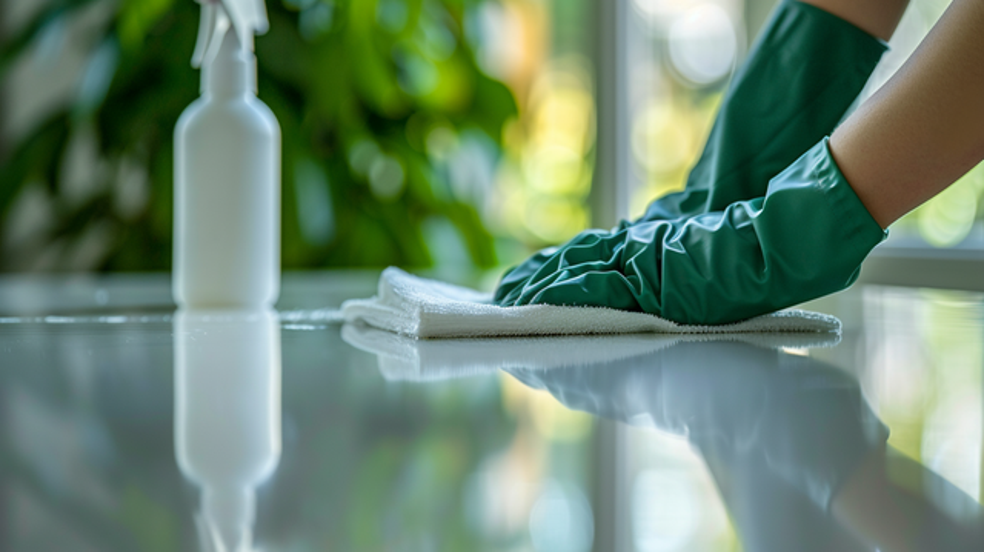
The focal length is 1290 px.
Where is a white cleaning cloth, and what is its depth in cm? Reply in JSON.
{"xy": [531, 319], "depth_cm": 73.1}
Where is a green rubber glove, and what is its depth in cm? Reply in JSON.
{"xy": [717, 256], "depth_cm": 70.4}
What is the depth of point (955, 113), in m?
0.622
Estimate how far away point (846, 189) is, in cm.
66.5
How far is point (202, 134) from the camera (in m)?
0.853
